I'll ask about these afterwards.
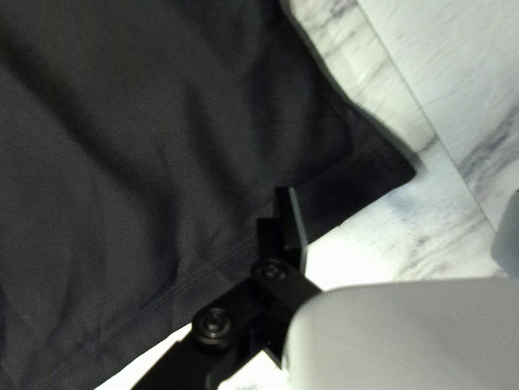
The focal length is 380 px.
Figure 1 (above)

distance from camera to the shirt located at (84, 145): 16 cm.
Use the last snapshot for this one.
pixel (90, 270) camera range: 18 cm.
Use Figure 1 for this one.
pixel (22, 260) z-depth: 18 cm.
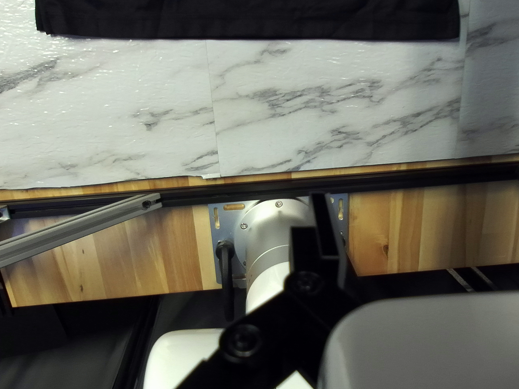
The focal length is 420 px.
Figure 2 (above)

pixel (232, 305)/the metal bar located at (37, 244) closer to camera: The metal bar located at (37, 244).
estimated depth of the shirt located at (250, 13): 47 cm.
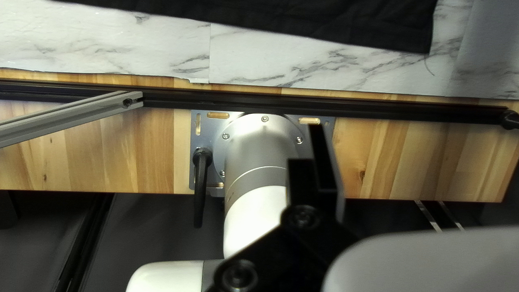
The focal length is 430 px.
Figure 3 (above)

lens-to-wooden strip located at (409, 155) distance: 60 cm.
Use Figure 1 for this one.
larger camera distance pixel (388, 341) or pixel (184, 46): Pixel (184, 46).
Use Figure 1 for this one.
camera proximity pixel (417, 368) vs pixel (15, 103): Pixel (417, 368).
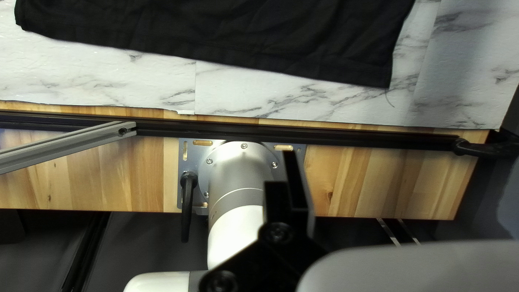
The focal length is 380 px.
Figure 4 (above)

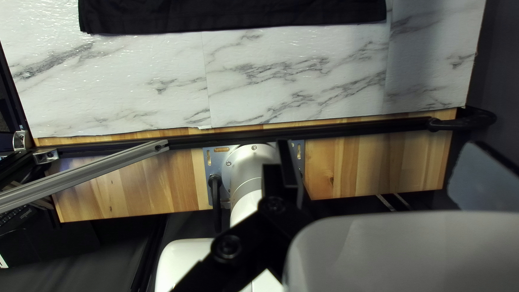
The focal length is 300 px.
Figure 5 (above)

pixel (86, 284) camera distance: 85 cm.
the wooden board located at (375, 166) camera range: 60 cm.
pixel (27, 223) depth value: 75 cm.
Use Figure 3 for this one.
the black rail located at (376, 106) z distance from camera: 55 cm.
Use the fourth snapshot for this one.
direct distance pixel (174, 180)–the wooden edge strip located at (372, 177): 31 cm.
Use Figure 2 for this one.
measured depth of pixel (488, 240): 59 cm.
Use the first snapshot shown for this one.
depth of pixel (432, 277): 22 cm.
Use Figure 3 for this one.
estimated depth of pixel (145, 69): 51 cm.
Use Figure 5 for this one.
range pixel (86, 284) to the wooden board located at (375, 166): 85 cm.
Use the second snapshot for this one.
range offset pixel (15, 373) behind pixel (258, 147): 39 cm.
